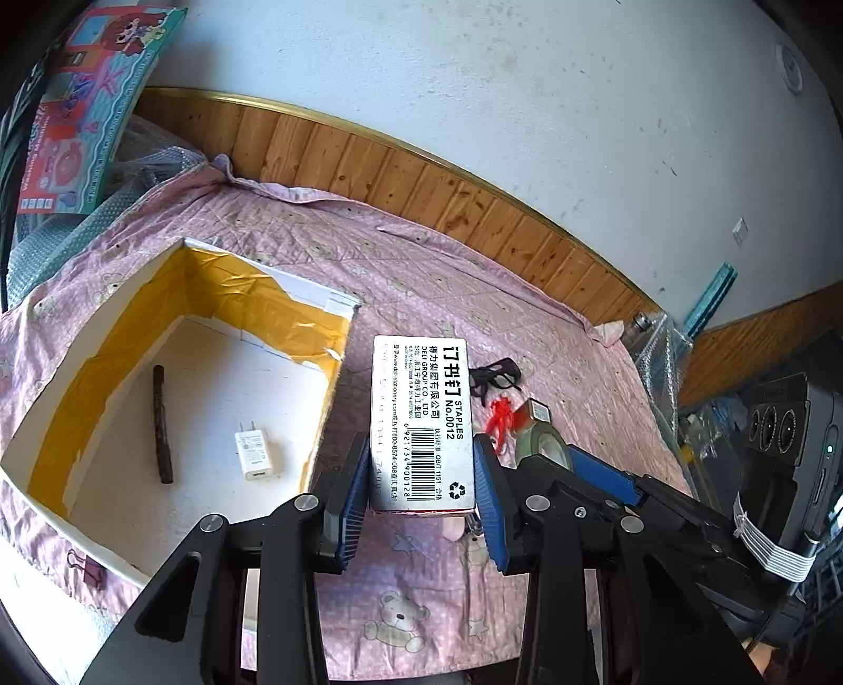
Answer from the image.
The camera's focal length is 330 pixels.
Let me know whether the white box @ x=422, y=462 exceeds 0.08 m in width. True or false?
false
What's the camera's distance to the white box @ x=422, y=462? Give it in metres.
0.108 m
